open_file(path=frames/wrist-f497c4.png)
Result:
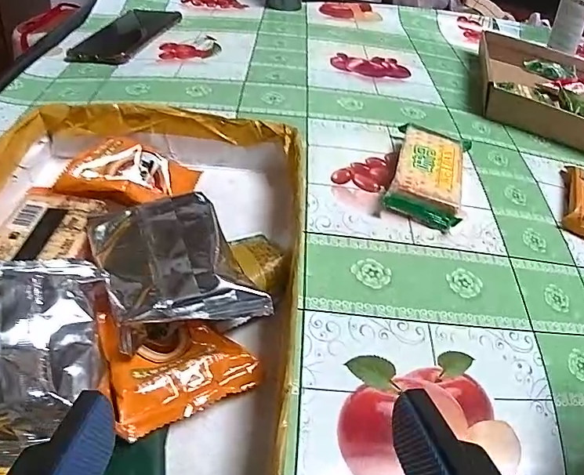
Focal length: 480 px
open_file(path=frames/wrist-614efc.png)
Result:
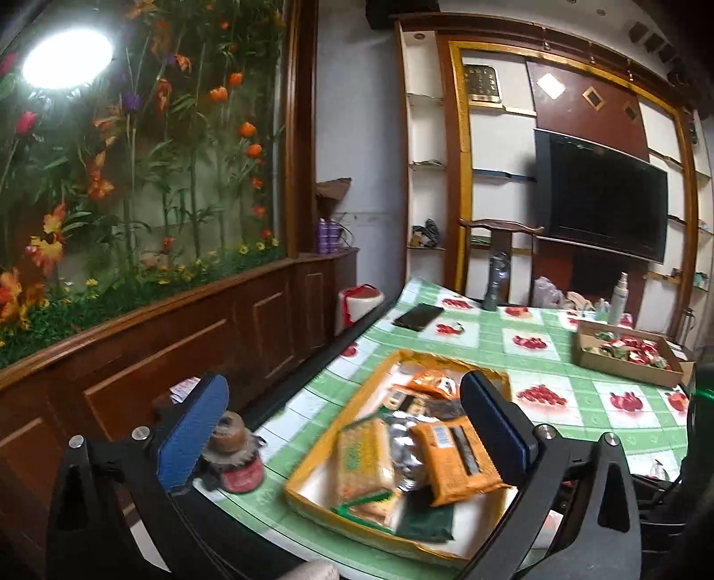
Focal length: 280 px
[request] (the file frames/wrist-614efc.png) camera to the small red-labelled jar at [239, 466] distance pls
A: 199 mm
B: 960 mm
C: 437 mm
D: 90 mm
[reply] A
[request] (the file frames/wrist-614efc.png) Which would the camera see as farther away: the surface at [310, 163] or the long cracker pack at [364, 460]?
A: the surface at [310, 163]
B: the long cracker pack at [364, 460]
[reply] A
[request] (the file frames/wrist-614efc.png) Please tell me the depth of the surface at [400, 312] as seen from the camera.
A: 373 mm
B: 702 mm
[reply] B
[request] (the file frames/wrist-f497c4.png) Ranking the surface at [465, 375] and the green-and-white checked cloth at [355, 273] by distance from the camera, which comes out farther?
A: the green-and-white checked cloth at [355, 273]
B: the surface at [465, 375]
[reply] A
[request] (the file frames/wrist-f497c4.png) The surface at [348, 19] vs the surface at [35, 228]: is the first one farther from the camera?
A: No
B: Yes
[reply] B
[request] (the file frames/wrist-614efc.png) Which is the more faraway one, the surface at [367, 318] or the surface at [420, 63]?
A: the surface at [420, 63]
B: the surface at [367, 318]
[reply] A
